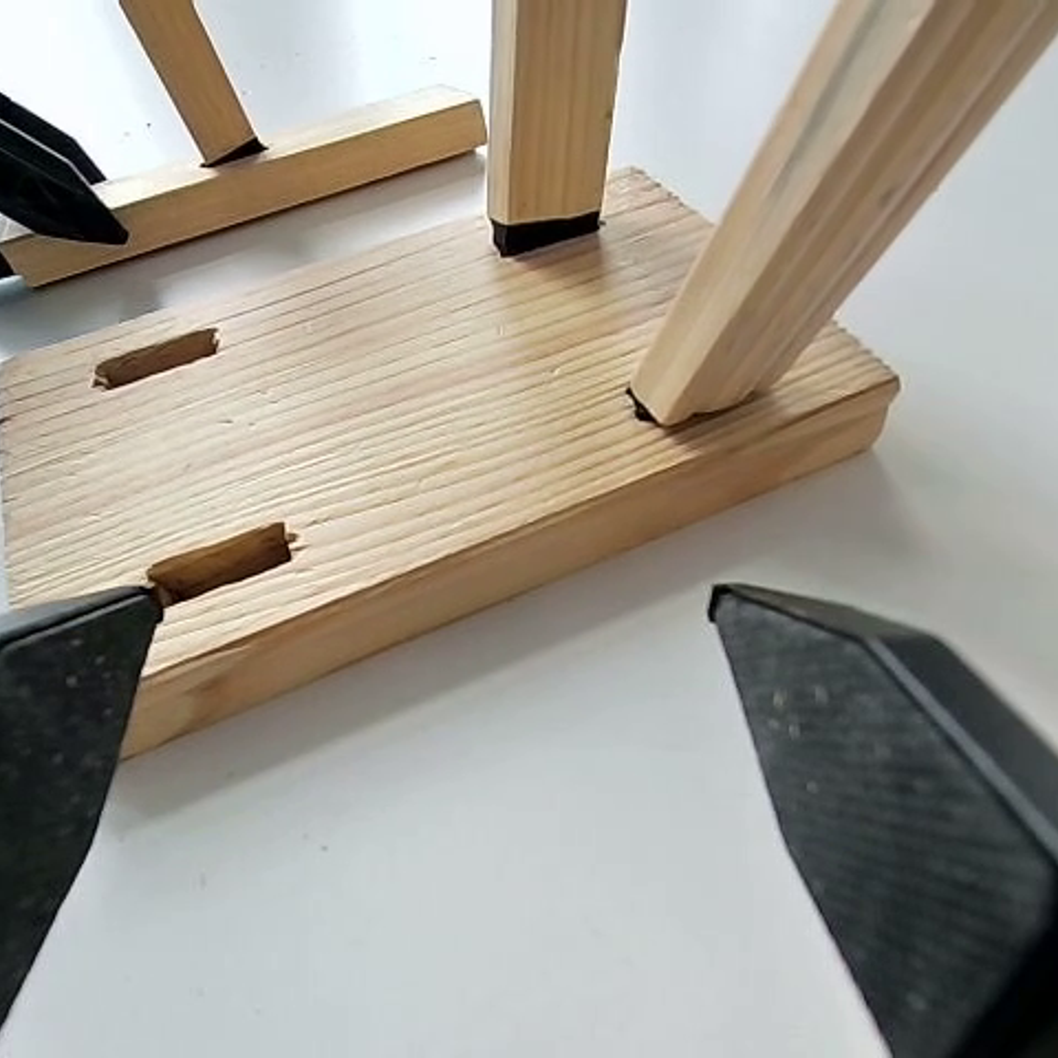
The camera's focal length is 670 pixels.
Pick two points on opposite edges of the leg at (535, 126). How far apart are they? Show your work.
True size ≈ 3.5 cm
Edge pixels: (493, 125), (609, 129)
Size in the image = √((609 - 493)² + (129 - 125)²) = 116 px
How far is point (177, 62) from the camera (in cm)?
24.6
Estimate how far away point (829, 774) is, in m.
0.070
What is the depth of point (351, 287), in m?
0.217
